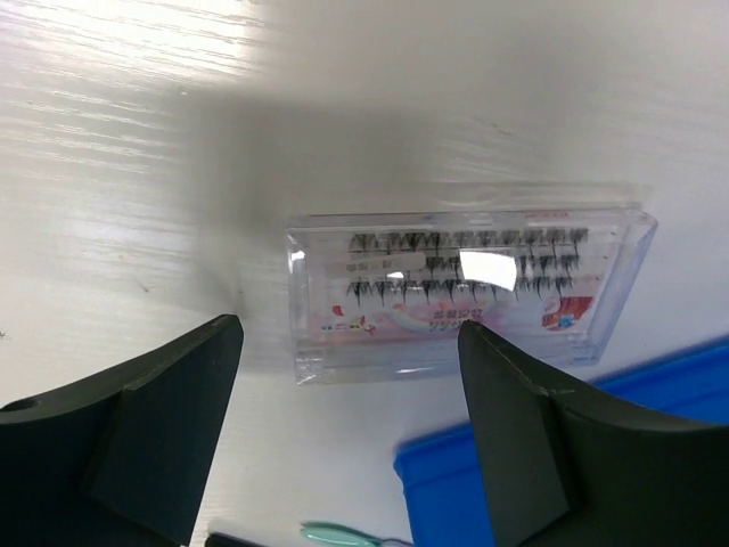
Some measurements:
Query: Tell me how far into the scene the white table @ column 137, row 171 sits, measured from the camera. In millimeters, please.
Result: 123mm
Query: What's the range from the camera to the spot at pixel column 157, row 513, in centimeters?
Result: 9.3cm
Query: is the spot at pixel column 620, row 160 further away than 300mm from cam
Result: no
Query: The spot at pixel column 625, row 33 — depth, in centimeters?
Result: 11.7cm
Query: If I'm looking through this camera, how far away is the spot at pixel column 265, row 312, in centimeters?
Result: 15.5cm
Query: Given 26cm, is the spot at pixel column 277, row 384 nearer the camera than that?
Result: yes
